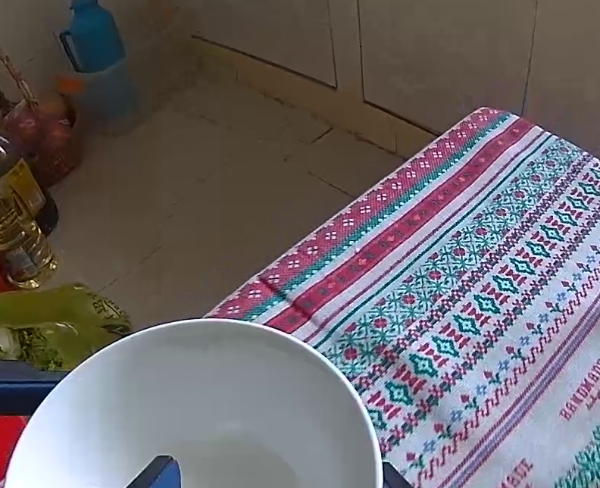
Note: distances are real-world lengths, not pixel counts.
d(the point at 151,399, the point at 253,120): 129.5 cm.
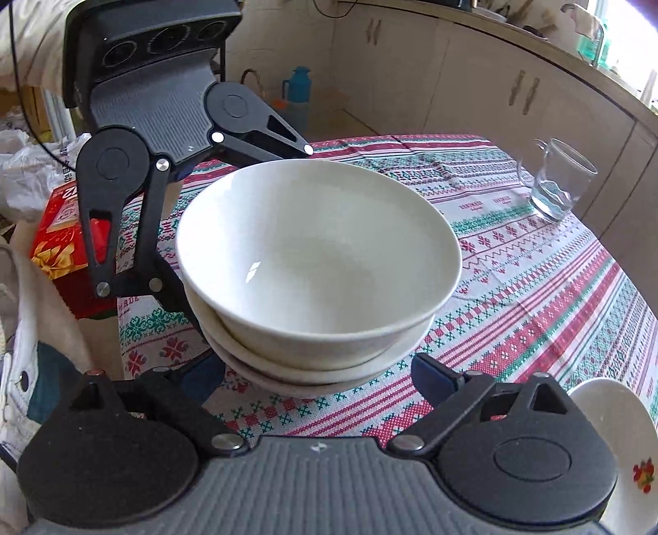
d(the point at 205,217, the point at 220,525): 10.5 cm.
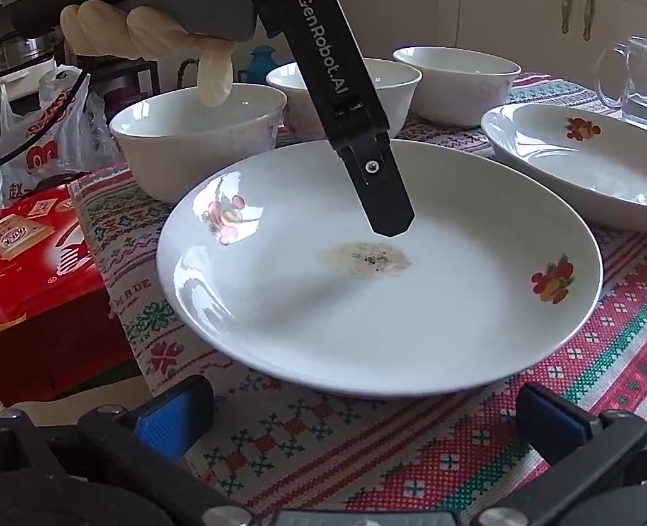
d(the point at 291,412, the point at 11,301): 38.9 cm.
